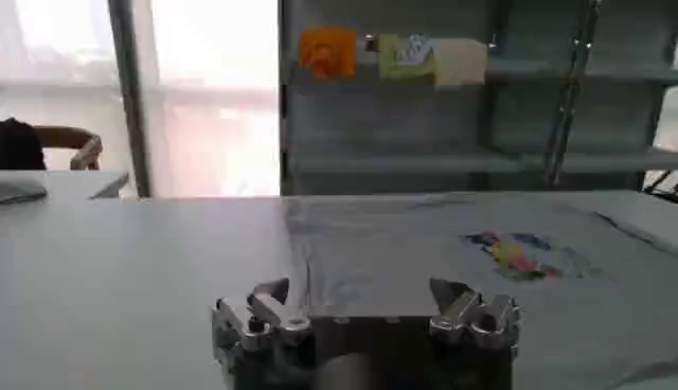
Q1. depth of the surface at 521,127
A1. 1.57 m

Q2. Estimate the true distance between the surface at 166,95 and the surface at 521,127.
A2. 1.65 m

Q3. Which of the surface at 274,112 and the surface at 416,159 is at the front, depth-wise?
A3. The surface at 416,159

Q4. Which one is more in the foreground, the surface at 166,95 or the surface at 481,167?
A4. The surface at 481,167

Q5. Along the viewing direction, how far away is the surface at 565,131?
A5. 1.20 m

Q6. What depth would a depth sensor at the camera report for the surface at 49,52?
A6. 1.54 m

